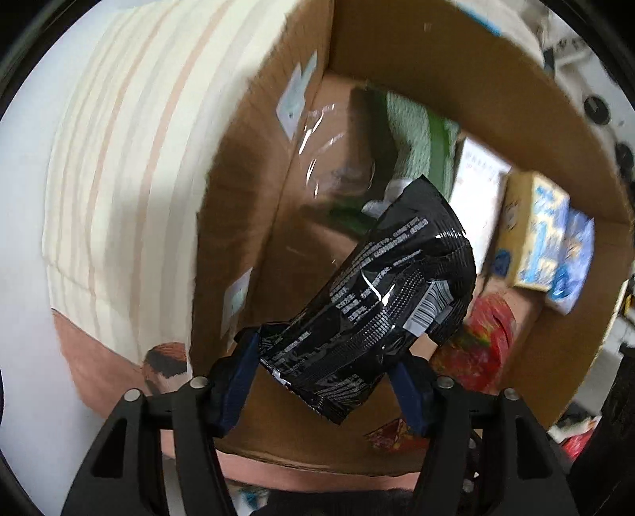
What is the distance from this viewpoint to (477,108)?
0.11 m

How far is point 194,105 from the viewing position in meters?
0.14

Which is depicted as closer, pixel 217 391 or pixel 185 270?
pixel 217 391

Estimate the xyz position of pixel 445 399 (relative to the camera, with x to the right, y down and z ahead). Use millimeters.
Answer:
(42, 43, 64)

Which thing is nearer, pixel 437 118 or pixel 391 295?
pixel 391 295

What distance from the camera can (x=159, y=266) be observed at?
17.6 centimetres

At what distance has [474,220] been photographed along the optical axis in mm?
156

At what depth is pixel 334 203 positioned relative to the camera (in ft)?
0.52

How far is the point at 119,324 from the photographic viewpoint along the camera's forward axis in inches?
7.55

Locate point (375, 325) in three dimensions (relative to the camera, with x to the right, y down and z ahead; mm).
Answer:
(21, 21, 87)

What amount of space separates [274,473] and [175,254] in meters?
0.33

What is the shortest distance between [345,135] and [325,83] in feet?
0.15

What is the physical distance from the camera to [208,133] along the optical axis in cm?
14.8

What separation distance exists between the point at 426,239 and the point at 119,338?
0.985ft

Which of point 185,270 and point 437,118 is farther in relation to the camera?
point 185,270

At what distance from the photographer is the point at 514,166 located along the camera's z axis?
14.4cm

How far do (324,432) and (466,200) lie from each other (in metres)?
0.20

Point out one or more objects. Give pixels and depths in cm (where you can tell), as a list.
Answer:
- red packet (488, 341)
- open cardboard box (437, 60)
- cream striped cloth (119, 179): 15.3 cm
- black foil packet (381, 286): 8.4 cm
